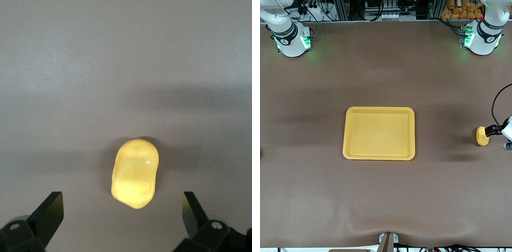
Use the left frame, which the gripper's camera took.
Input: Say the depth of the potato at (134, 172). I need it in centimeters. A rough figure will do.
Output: Roughly 24 centimeters from the viewpoint.
